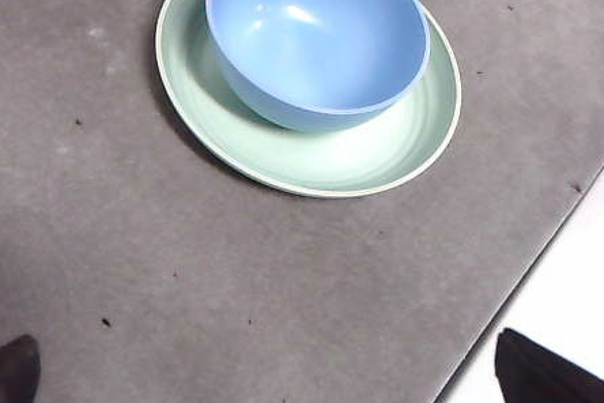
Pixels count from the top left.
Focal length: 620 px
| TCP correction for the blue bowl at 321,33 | 34 millimeters to the right; 31 millimeters up |
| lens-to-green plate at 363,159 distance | 391 millimeters |
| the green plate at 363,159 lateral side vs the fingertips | right |
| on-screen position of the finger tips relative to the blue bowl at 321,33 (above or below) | below |
